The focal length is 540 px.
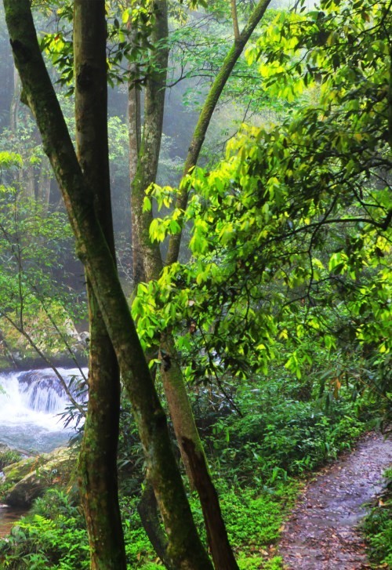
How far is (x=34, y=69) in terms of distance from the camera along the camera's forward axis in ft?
8.74

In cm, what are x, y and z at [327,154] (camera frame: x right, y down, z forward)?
(72, -71, 296)

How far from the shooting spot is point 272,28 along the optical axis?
3.87m

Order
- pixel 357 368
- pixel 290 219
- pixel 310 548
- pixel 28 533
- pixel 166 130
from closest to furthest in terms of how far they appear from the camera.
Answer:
1. pixel 290 219
2. pixel 357 368
3. pixel 310 548
4. pixel 28 533
5. pixel 166 130

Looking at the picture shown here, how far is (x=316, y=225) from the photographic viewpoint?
9.86 ft

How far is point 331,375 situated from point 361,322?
647mm

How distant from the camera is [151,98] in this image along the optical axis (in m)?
5.86

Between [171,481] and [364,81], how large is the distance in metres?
2.25

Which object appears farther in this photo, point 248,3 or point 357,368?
point 248,3

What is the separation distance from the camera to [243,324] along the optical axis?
3.58 m

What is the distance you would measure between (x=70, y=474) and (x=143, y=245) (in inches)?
212

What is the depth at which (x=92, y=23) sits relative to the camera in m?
2.74

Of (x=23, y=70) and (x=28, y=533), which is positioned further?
(x=28, y=533)

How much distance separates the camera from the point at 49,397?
53.2ft

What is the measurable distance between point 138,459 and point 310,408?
326 centimetres

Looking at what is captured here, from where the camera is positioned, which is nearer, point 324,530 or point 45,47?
point 45,47

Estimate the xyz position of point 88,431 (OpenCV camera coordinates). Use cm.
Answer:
(-53, 73, 269)

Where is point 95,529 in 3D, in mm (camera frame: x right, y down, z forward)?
(-489, 1187, 2623)

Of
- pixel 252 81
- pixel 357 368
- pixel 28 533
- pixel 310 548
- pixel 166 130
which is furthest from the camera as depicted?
pixel 166 130

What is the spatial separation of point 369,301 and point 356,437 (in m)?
6.13

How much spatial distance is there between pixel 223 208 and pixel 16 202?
807 cm

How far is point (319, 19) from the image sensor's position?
3.57m

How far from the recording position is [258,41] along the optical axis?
4027 mm
